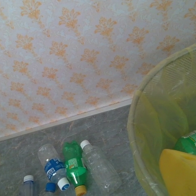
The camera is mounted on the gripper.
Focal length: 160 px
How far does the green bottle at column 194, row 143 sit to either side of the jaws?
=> 8.9 inches right
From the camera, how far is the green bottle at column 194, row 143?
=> About 12.3 inches
